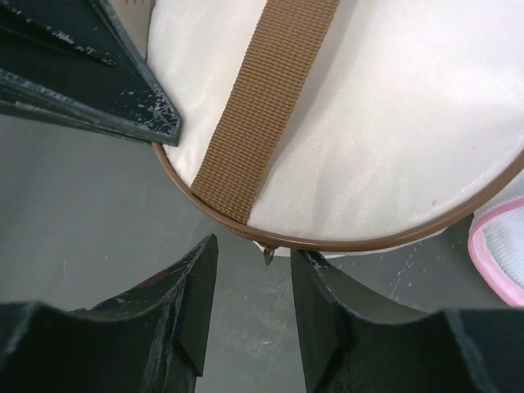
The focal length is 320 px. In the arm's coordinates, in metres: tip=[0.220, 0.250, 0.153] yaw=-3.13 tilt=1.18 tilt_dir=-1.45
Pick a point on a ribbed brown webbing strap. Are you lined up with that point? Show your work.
Ribbed brown webbing strap: at (266, 98)
Spot straight below the gripper: (253, 242)
Offset right in the picture ≈ 0.015 m
Offset up in the picture ≈ 0.050 m
Picture right, in the arm's axes = (cos(yaw), sin(yaw)) = (cos(-3.13), sin(-3.13)) = (-1.000, -0.012)
Picture up, in the arm's axes = (-sin(yaw), cos(yaw)) = (0.012, -1.000)
Move = offset right * picture right + offset up * picture up = 0.015 * (-1.000, -0.012) + 0.050 * (0.012, -1.000) = (-0.014, -0.050) m
New position = tip + move = (0.220, 0.250) + (-0.014, -0.050) = (0.206, 0.200) m
Distance to move = sqrt((-0.014)^2 + (-0.050)^2) = 0.052 m
Lined up (within 0.02 m)? 0.052 >= 0.02, so no
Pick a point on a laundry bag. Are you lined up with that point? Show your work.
Laundry bag: at (393, 123)
Spot straight below the gripper: (253, 242)
Offset right in the picture ≈ 0.060 m
Offset up in the picture ≈ 0.038 m
Picture right, in the arm's axes = (cos(yaw), sin(yaw)) = (cos(-3.13), sin(-3.13)) = (-1.000, -0.012)
Picture up, in the arm's axes = (-sin(yaw), cos(yaw)) = (0.012, -1.000)
Move = offset right * picture right + offset up * picture up = 0.060 * (-1.000, -0.012) + 0.038 * (0.012, -1.000) = (-0.060, -0.039) m
New position = tip + move = (0.220, 0.250) + (-0.060, -0.039) = (0.160, 0.211) m
Distance to move = sqrt((-0.060)^2 + (-0.039)^2) = 0.072 m
Lined up (within 0.02 m)? 0.072 >= 0.02, so no
